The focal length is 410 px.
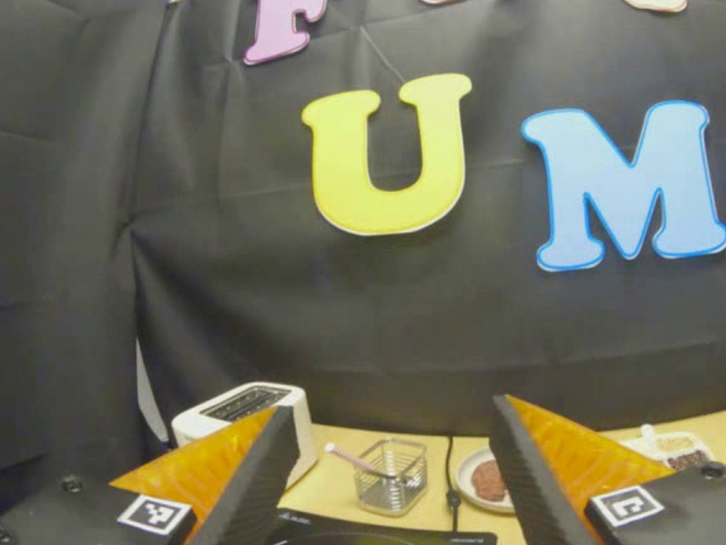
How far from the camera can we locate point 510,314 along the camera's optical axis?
26.14 inches

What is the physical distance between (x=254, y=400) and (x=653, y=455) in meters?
0.638

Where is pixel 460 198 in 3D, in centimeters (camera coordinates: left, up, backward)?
(-17.3, 14.7, -69.4)

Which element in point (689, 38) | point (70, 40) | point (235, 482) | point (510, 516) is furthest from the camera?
point (70, 40)

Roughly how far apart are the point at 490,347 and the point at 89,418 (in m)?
0.878

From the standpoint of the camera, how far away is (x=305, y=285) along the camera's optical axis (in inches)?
31.56

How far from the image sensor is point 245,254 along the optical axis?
0.847 meters

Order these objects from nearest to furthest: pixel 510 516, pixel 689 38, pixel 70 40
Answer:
pixel 510 516 < pixel 689 38 < pixel 70 40

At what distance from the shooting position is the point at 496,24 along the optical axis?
655 mm

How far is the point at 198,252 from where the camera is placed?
0.884 meters

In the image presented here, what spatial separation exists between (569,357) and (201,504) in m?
0.678

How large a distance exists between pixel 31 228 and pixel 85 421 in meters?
0.494

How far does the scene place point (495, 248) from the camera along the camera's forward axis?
672 mm

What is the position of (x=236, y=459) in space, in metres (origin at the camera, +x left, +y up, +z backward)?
(0.040, -0.068, -0.112)

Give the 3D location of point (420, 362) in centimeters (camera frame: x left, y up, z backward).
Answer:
(-10.4, -19.0, -72.5)

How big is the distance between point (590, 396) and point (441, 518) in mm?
352

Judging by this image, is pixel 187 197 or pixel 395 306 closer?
pixel 395 306

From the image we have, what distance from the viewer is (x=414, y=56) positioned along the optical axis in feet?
2.366

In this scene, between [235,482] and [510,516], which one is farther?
[510,516]

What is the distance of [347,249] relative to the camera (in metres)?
0.769

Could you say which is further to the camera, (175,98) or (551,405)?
(175,98)

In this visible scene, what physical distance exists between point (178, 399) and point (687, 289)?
1.166 metres

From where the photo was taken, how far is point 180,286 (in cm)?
90.6
